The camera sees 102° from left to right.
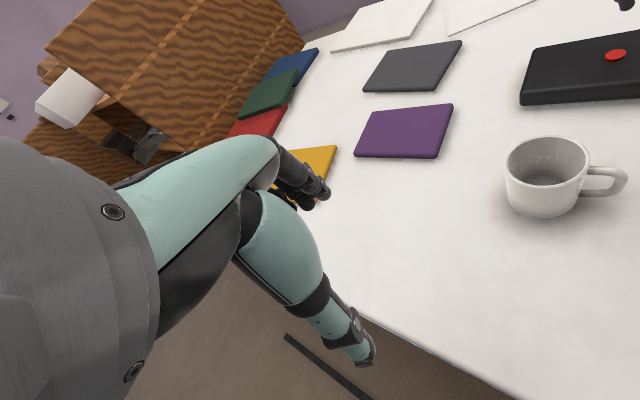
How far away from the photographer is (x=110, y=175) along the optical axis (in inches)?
74.57

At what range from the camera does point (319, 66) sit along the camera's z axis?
101.8 centimetres

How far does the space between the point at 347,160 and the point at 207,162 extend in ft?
1.961

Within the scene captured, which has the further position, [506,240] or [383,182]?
[383,182]

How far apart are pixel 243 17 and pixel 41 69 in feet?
4.339

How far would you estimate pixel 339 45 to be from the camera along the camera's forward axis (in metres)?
0.981

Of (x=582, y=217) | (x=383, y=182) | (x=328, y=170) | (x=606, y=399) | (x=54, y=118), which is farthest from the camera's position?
(x=54, y=118)

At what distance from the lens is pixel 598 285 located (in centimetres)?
31.7

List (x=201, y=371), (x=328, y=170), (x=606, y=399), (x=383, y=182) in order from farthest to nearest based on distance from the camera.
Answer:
(x=201, y=371), (x=328, y=170), (x=383, y=182), (x=606, y=399)

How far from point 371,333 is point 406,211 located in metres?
0.843

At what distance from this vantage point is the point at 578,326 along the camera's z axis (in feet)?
1.015

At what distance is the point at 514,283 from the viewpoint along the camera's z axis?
0.362m

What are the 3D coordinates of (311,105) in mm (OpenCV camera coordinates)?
(-29, -325, 901)

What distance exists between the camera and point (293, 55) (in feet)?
3.778

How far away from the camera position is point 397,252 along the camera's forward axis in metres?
0.474

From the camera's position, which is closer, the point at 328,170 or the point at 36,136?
the point at 328,170

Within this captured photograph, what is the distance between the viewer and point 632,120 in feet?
1.254

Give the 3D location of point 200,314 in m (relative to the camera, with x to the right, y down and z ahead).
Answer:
(-0.814, 0.780, 1.786)

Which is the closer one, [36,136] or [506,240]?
[506,240]

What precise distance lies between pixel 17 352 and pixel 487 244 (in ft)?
1.566

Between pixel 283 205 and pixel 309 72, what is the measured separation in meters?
1.070

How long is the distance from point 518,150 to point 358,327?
37.7cm

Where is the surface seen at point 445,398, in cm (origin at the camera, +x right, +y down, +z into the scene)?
(43.2, 68.3, 90.3)
